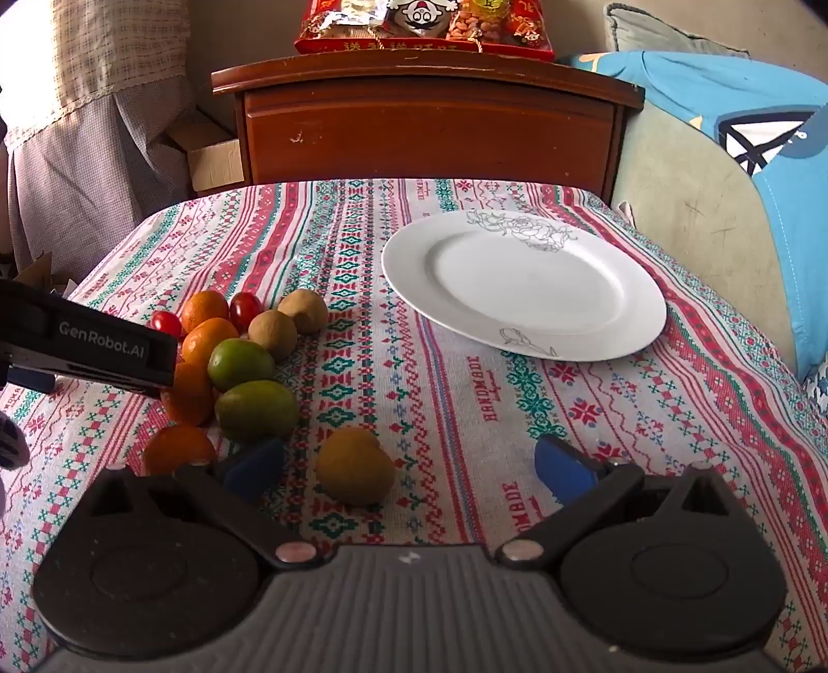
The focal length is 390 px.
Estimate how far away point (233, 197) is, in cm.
37.6
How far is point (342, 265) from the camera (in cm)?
28.2
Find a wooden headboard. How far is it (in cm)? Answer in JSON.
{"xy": [378, 113], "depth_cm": 36.3}
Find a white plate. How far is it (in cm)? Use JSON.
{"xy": [513, 281], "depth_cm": 26.1}
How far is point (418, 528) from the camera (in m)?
0.129
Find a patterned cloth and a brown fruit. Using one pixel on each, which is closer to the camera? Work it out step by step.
Patterned cloth: at (458, 410), depth ≈ 17.3 cm
Brown fruit: at (306, 307), depth ≈ 20.7 cm
Depths: 17.3 < 20.7
Closer: patterned cloth
